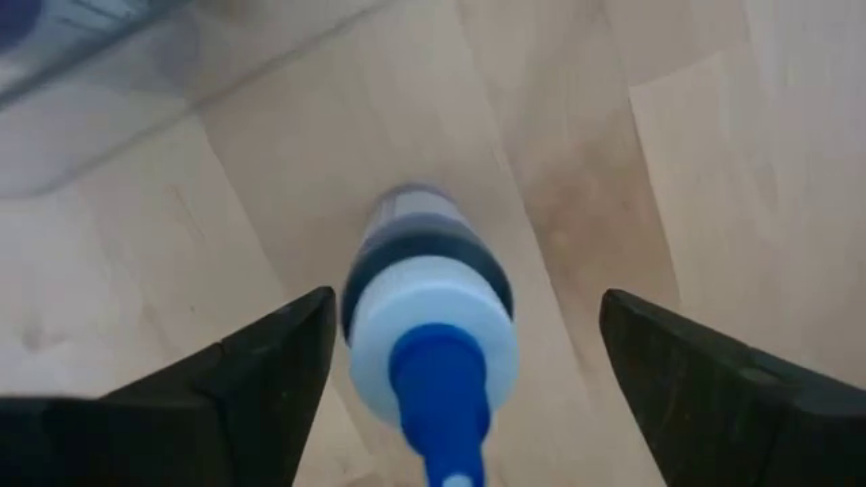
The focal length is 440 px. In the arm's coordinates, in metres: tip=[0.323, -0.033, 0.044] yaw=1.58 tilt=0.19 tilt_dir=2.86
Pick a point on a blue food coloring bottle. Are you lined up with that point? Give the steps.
Blue food coloring bottle: pixel (432, 337)
Going straight down, the gripper lands at: (476, 319)
Error right in the image ≈ -0.013 m
Error up in the image ≈ 0.010 m (measured in the arm's xy plane; from this camera angle, the point appears below the landing spot)
Image right, in the arm's axes = (cos(yaw), sin(yaw)) = (cos(1.58), sin(1.58)) = (-0.009, 1.000)
Image up, in the arm's axes = (-sin(yaw), cos(yaw)) = (-1.000, -0.009)
Move = error right × image right + error up × image up = -0.013 × (-0.009, 1.000) + 0.010 × (-1.000, -0.009) = (-0.010, -0.013) m
Goal = tip + move = (0.323, -0.033) + (-0.010, -0.013) = (0.313, -0.046) m
Length of the move = √((-0.010)² + (-0.013)²) = 0.016 m
Lined up (within 0.02 m)? 0.016 < 0.02, so yes
